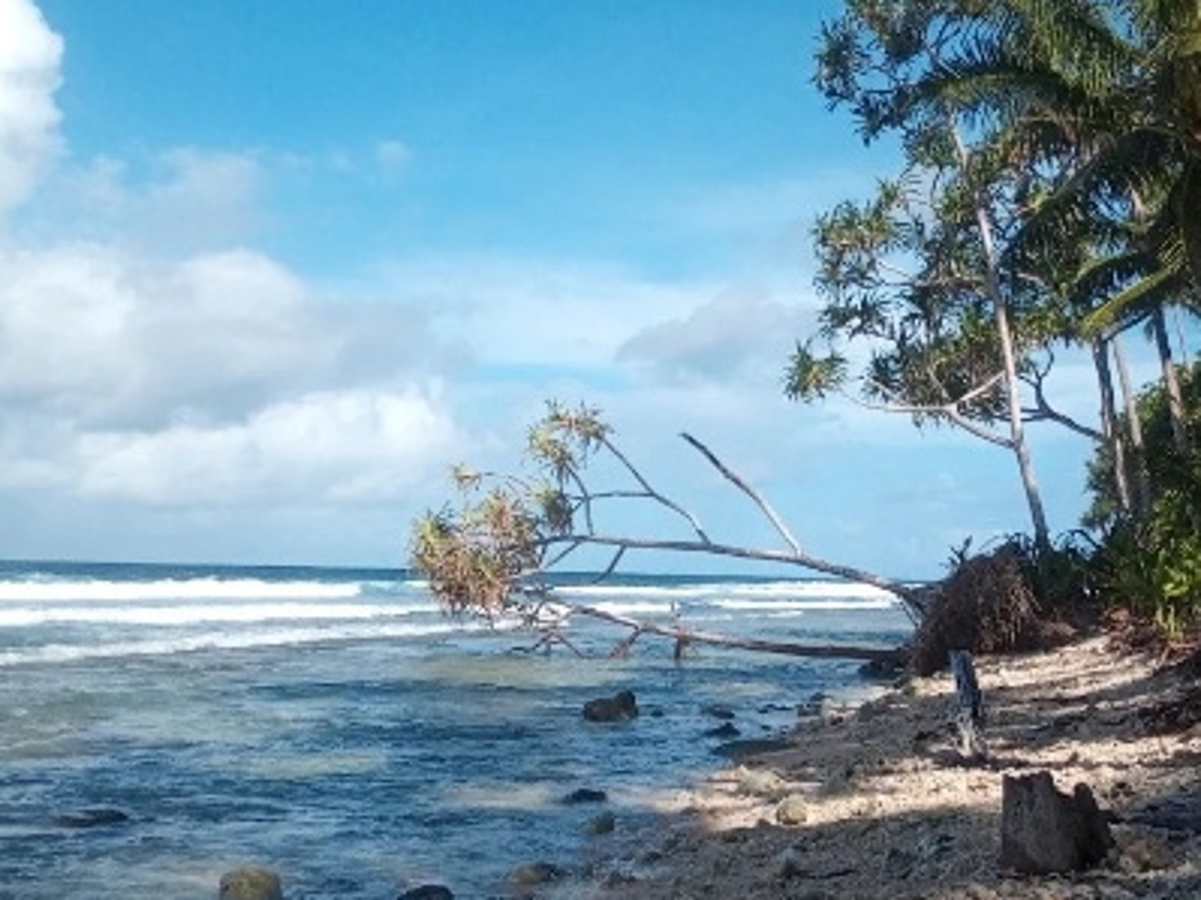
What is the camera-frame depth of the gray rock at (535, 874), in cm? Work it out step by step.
Edges: (508, 877), (562, 871)
Actual size across the line of sight ≈ 36.0 cm
Apparent size = √((562 − 508)² + (877 − 871)²) = 54 px
Focal length ≈ 1320 px
Depth = focal length × actual size ÷ apparent size = 1320 × 36.0 ÷ 54 = 880.0 cm
